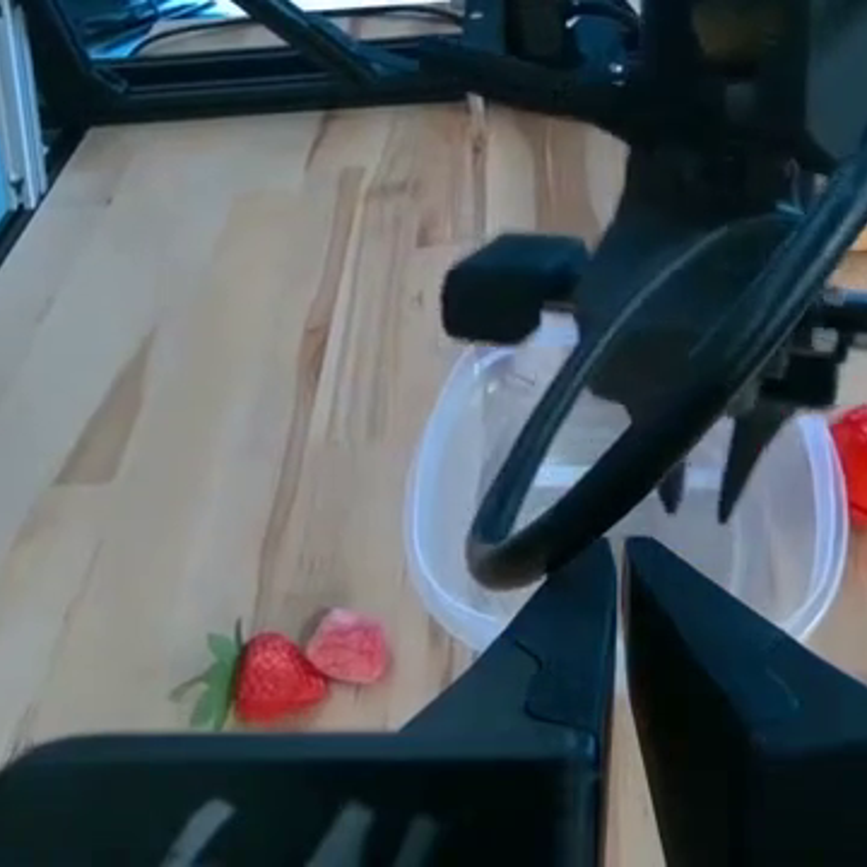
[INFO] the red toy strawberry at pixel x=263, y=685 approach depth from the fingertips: 14.8 cm
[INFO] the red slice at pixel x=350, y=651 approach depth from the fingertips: 16.5 cm
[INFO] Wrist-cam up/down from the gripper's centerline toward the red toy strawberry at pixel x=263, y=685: down
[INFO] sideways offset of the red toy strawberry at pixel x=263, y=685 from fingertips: 11.9 cm to the left
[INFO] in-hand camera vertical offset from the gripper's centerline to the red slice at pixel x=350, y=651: 13.4 cm down
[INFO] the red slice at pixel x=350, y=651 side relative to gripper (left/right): left
